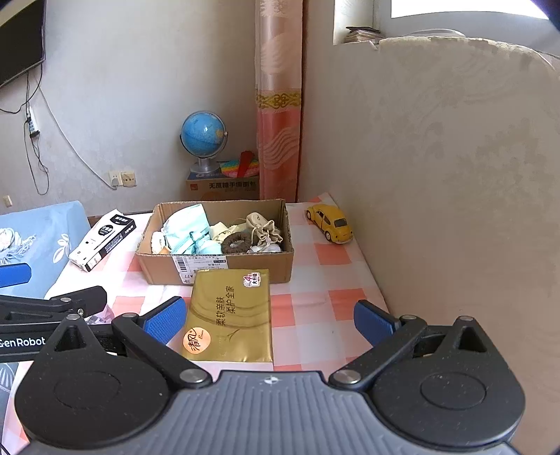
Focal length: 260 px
Of the spot at 203,143 and the spot at 115,193, which is a longer way from the camera?
spot at 115,193

How far away does the spot at 236,127 sit from the point where this was shot? (in meters)
1.21

i need the depth for the spot at 434,111
(in meters)
0.22

I'm wondering how far the spot at 203,143 is from the spot at 115,193. (in meters)
0.70

